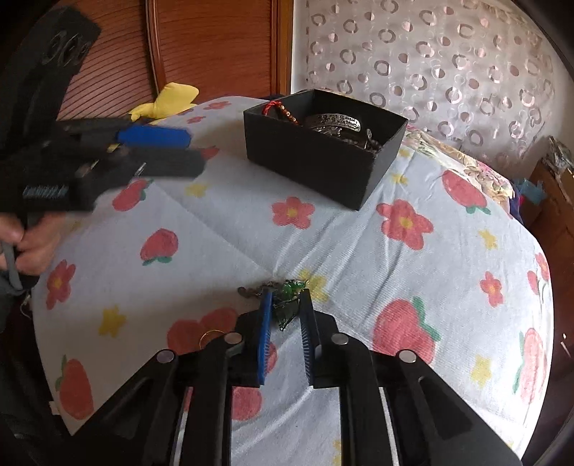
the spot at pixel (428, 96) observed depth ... 123 cm
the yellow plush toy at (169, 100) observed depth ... 50 cm
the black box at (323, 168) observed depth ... 17 cm
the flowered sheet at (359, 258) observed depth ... 15 cm
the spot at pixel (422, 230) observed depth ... 17 cm
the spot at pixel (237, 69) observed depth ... 83 cm
